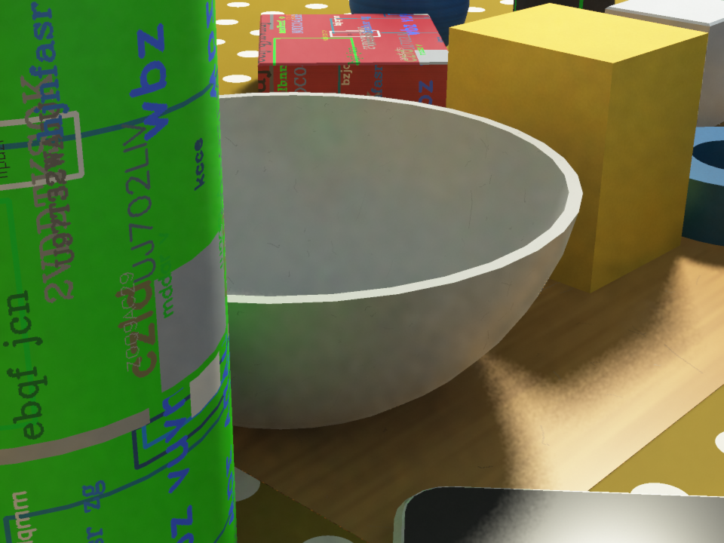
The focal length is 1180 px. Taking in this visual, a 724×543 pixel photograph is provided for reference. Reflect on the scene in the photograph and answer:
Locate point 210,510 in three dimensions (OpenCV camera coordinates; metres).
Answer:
(-0.023, 0.036, 0.179)

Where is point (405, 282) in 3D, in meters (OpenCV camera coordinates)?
(0.011, 0.003, 0.311)

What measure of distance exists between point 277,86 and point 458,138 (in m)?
0.148

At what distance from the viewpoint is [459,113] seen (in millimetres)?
313

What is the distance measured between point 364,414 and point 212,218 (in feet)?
0.300

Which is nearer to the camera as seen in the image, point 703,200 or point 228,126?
point 228,126

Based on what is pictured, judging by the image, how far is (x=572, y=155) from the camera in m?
0.317

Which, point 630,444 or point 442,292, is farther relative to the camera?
point 630,444

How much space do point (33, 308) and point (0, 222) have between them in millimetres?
12

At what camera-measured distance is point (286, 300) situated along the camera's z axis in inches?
8.25

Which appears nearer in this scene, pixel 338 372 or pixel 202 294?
pixel 202 294

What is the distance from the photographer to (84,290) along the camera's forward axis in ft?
0.480

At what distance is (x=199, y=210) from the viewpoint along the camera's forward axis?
0.160 meters

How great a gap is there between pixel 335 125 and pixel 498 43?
0.164 feet

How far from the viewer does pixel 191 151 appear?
0.509 feet

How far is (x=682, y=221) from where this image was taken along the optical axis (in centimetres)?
35.4

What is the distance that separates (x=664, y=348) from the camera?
298 millimetres
